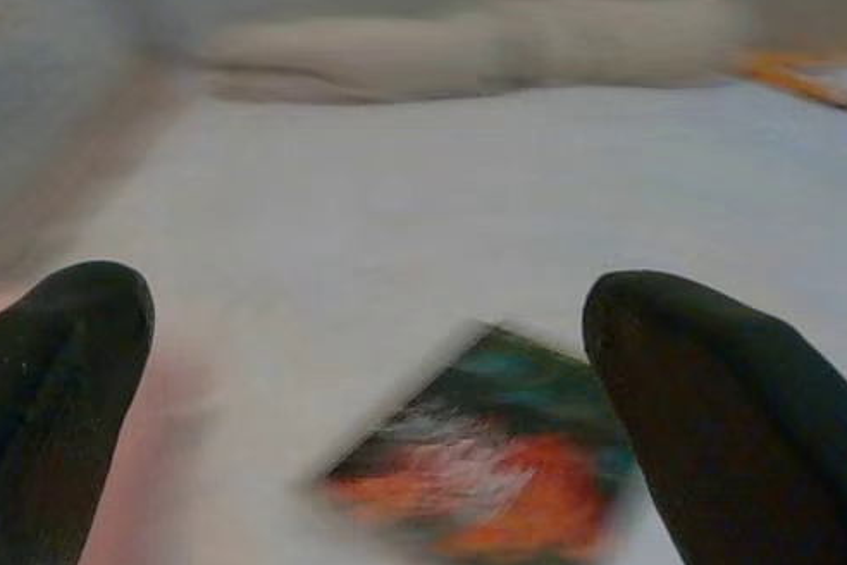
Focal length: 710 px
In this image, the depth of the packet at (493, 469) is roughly 397 mm.
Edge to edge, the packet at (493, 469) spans 135 mm.
